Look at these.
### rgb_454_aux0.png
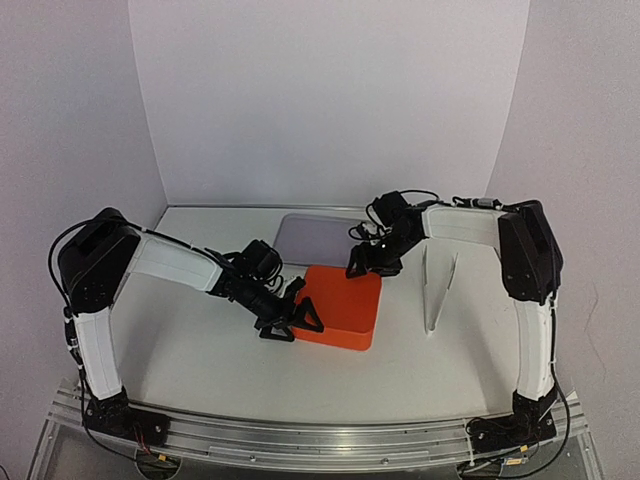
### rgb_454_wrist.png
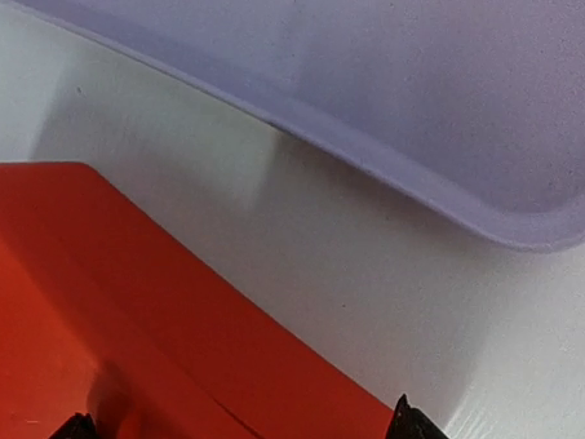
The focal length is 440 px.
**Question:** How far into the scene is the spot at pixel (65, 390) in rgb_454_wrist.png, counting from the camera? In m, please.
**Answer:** 0.090

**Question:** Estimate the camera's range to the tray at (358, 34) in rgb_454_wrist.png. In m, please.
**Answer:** 0.124

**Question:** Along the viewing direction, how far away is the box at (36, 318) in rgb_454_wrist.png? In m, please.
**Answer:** 0.092

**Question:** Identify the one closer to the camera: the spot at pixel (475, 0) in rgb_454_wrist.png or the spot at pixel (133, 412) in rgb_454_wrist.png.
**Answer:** spot at pixel (133, 412) in rgb_454_wrist.png

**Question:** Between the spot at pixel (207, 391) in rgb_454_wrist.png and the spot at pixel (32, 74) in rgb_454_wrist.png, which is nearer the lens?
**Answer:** spot at pixel (207, 391) in rgb_454_wrist.png

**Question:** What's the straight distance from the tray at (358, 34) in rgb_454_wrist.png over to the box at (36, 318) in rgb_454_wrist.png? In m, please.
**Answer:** 0.118

